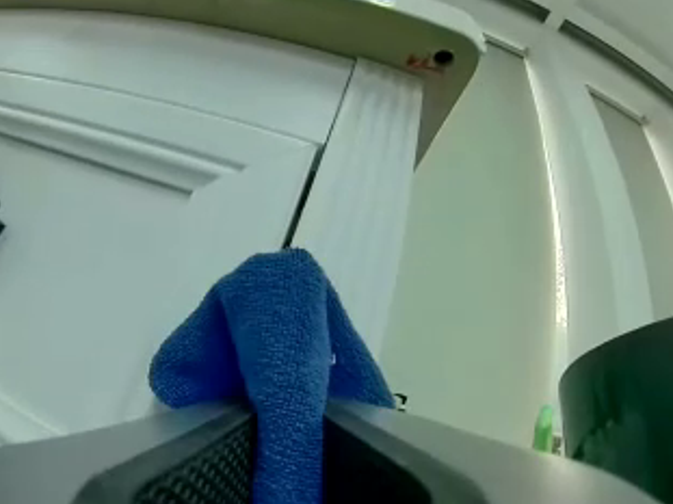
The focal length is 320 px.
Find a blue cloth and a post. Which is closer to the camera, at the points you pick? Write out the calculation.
Blue cloth: pixel (265, 427), depth ≈ 8.5 cm
Post: pixel (368, 189), depth ≈ 16.2 cm
Comparison: 8.5 < 16.2
Answer: blue cloth
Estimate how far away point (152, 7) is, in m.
0.223
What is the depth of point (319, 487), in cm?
7.9
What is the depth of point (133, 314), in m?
0.127
